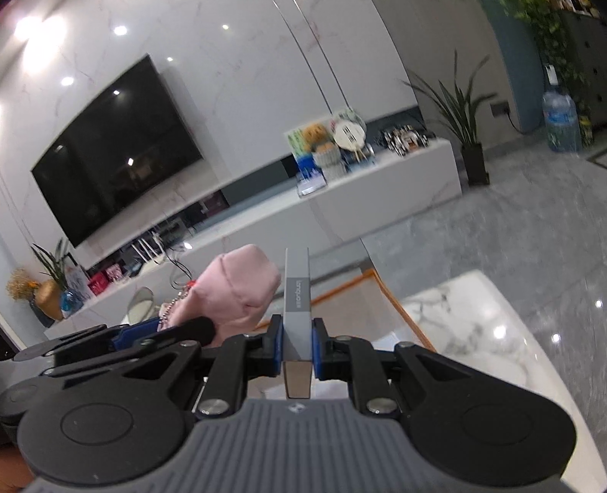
Of the slim grey box at x=298, y=289 and the container at x=384, y=291, the camera is farther from the container.
The distance separating the container at x=384, y=291 and the white marbled bench at x=468, y=327 is roughly 0.15 m.
The white marbled bench at x=468, y=327 appears at a camera distance of 0.33 m.
Measured point to point, the slim grey box at x=298, y=289 and point x=475, y=252 are 1.10 m apart.
Point x=234, y=290 has a depth from the camera of 0.17 m.
Seen from the camera, of point x=77, y=259 and point x=444, y=161 the further one is point x=77, y=259.
